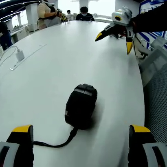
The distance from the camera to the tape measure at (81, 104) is 0.133 m.
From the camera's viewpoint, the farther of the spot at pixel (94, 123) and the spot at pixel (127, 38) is the spot at pixel (127, 38).
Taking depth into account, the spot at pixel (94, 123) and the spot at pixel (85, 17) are 1.997 m apart.
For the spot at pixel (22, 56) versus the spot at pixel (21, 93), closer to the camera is the spot at pixel (21, 93).
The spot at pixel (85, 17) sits 1.462 m from the camera.
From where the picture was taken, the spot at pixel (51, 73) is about 0.312 m away.
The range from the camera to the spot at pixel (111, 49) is 0.467 m.
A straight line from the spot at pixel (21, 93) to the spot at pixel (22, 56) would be 0.269 m long.
